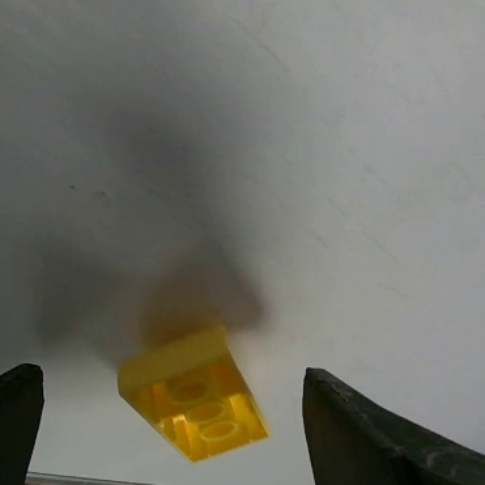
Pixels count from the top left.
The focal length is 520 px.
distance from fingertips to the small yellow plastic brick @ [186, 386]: 8 mm
